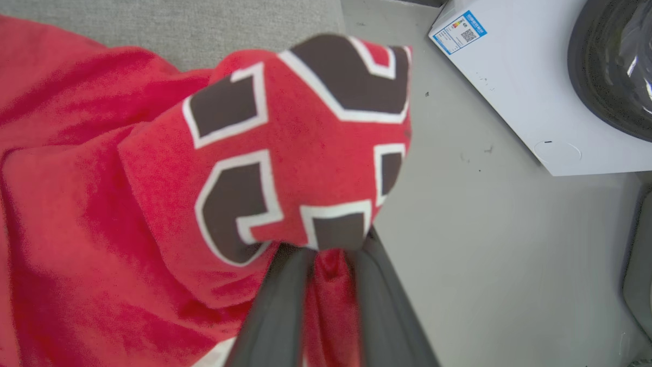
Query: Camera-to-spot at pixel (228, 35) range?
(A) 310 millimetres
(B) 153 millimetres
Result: B
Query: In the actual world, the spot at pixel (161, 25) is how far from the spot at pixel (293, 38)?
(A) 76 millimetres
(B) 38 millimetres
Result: A
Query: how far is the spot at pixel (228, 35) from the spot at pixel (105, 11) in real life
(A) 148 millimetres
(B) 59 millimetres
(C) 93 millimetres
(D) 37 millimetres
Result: B
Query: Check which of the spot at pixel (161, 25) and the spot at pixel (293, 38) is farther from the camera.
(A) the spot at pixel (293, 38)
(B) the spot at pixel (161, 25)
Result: A
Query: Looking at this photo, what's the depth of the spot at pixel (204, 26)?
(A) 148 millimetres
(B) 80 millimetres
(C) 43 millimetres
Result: A
